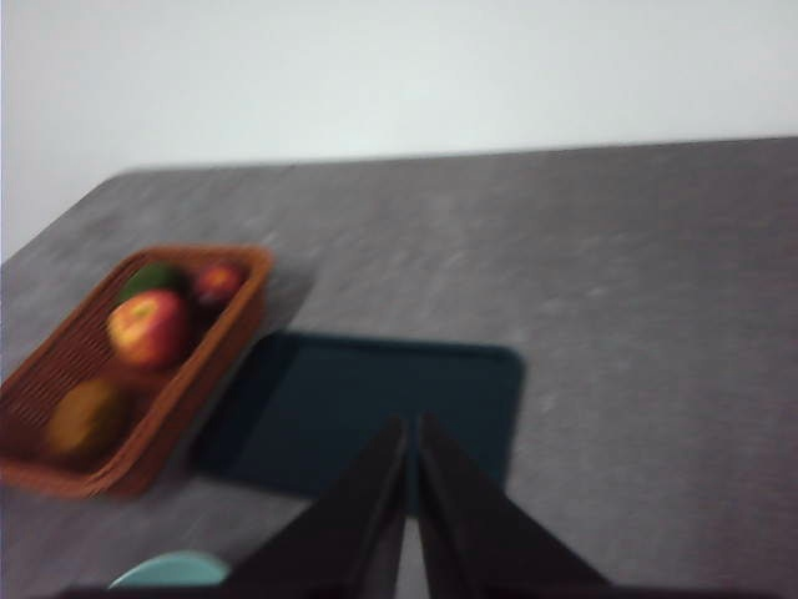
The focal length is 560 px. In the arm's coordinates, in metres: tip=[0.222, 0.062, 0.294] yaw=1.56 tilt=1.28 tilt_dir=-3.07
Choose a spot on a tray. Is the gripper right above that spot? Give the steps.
Tray: at (374, 406)
Going straight down, the gripper lands: below the image
Offset right in the image ≈ -0.099 m
Offset up in the image ≈ 0.241 m
Image right, in the arm's axes = (cos(yaw), sin(yaw)) = (cos(1.56), sin(1.56)) = (0.011, 1.000)
Image up, in the arm's axes = (-sin(yaw), cos(yaw)) = (-1.000, 0.011)
Move = offset right × image right + offset up × image up = -0.099 × (0.011, 1.000) + 0.241 × (-1.000, 0.011) = (-0.242, -0.096) m
New position = tip + move = (0.222, 0.062) + (-0.242, -0.096) = (-0.020, -0.034) m
Length of the move = √((-0.242)² + (-0.096)²) = 0.260 m
Lined up (within 0.02 m)? 0.260 ≥ 0.02, so no
